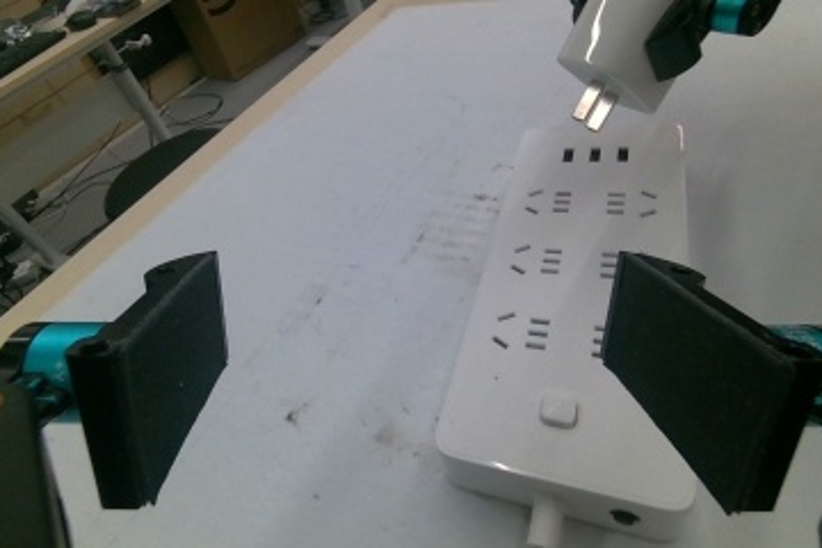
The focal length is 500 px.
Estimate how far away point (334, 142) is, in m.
0.426
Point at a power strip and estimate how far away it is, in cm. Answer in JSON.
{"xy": [553, 444], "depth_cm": 17.5}
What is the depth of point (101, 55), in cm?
161.1
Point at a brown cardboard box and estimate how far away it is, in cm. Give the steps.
Position in the image: (240, 30)
Edge pixels: (188, 39), (297, 39)
Size in pixels = 297 - 188 = 109 px
True size: about 56.3 cm
Distance from the camera = focal length * true size / size in pixels = 500 * 56.3 / 109 = 258.3 cm
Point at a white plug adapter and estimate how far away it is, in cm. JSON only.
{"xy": [603, 55], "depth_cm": 17.7}
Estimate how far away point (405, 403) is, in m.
0.237
